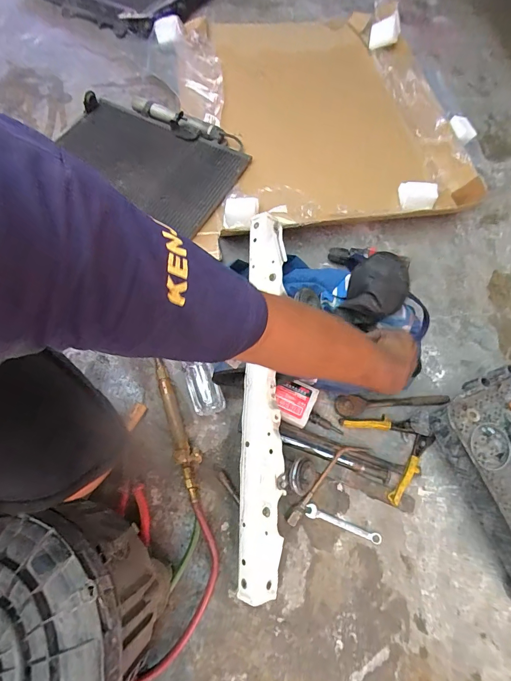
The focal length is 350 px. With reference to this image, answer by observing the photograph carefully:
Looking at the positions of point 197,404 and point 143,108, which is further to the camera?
point 143,108

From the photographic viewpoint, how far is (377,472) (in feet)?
2.30

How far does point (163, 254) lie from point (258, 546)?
56.2 cm

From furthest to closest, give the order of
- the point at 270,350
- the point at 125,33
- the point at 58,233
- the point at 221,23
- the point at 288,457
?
the point at 221,23, the point at 125,33, the point at 288,457, the point at 270,350, the point at 58,233

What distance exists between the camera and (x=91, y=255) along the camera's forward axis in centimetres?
21.3

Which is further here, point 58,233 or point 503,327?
point 503,327

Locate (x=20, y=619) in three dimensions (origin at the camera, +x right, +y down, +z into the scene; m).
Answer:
(-0.260, 0.309, 0.391)

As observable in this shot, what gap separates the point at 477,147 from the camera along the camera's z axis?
1073mm

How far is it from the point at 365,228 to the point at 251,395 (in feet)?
1.87

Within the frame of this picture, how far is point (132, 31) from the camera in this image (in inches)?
46.65

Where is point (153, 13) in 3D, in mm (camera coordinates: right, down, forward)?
(-333, -1065, 1150)

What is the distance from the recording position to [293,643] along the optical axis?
0.60m

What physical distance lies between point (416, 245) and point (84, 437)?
878mm

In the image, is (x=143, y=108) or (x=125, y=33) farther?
(x=125, y=33)

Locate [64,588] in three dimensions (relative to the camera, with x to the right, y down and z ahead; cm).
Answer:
(-21.1, 27.4, 39.1)

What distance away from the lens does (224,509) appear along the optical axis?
67.8cm

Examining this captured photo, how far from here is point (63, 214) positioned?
0.637 feet

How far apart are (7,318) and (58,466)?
0.734 feet

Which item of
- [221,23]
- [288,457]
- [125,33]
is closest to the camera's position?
[288,457]

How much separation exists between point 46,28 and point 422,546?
1.88 metres

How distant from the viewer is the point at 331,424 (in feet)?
2.42

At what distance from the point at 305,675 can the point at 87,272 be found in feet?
2.36

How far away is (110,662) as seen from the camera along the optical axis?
0.36 m
